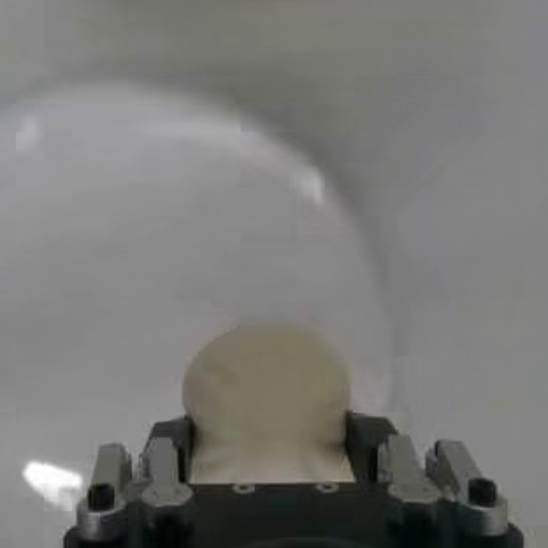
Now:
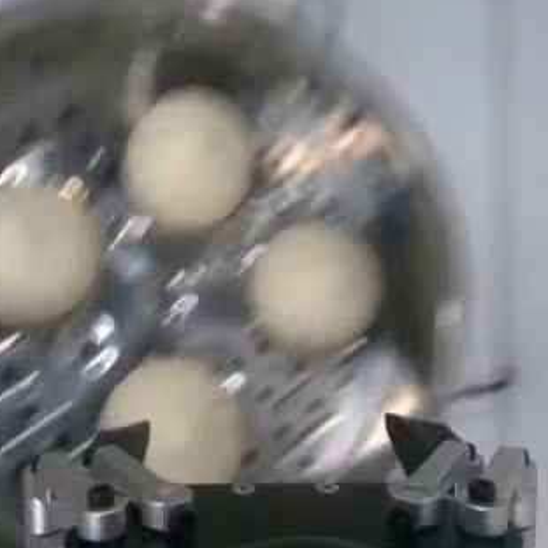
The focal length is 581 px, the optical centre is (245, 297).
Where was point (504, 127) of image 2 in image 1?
out of view
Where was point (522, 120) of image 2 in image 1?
out of view
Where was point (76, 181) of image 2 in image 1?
out of view
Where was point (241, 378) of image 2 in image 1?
out of view
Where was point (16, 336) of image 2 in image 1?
out of view
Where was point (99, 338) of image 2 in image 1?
out of view
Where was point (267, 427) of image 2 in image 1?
out of view
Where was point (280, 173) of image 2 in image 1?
out of view
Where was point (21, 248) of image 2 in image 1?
out of view
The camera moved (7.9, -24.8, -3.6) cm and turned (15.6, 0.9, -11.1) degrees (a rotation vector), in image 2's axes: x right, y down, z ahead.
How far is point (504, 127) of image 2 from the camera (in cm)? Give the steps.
Match in image 1: out of view, so can't triangulate
Depth by eye: about 59.7 cm
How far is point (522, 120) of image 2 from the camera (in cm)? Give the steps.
Match in image 1: out of view, so can't triangulate
Depth by eye: about 59.4 cm
